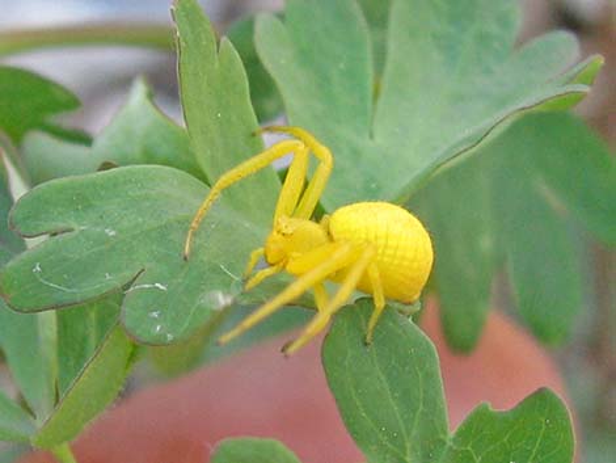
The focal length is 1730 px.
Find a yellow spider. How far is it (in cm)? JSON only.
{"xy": [328, 244], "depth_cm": 8.5}
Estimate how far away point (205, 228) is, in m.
0.080
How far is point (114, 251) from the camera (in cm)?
7.9
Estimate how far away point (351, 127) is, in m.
0.094
